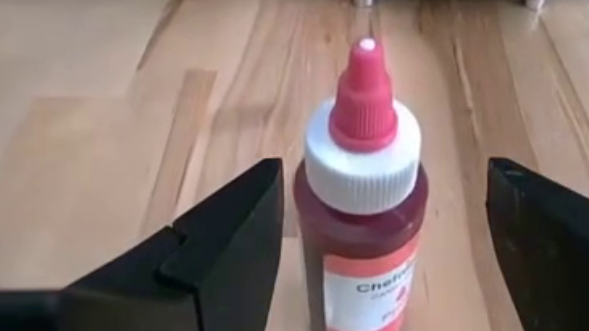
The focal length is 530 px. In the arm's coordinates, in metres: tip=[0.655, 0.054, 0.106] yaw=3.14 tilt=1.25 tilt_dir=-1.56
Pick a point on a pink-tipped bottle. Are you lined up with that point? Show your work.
Pink-tipped bottle: at (359, 181)
Where the gripper would land if lowered vertically: (389, 253)
Gap right in the image: about -0.007 m
Gap up in the image: about 0.005 m
Image right, in the arm's axes = (cos(yaw), sin(yaw)) = (cos(3.14), sin(3.14)) = (-1.000, 0.002)
Image up, in the arm's axes = (-sin(yaw), cos(yaw)) = (-0.002, -1.000)
Move = gap right * image right + gap up * image up = -0.007 * (-1.000, 0.002) + 0.005 * (-0.002, -1.000) = (0.007, -0.005) m
Target = tip + move = (0.655, 0.054) + (0.007, -0.005) = (0.662, 0.049) m
Length of the move = sqrt(0.007^2 + (-0.005)^2) = 0.009 m
Lined up (within 0.02 m)? 0.009 < 0.02, so yes
